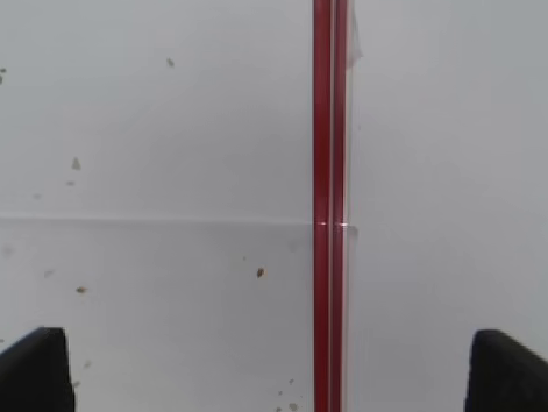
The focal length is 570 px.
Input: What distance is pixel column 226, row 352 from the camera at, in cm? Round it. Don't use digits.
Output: twenty-one centimetres
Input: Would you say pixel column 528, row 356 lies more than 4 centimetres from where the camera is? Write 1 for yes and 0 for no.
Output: 1
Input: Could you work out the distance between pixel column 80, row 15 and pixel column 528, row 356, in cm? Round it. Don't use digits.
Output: sixteen centimetres
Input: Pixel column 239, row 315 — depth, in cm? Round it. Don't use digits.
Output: twenty-one centimetres
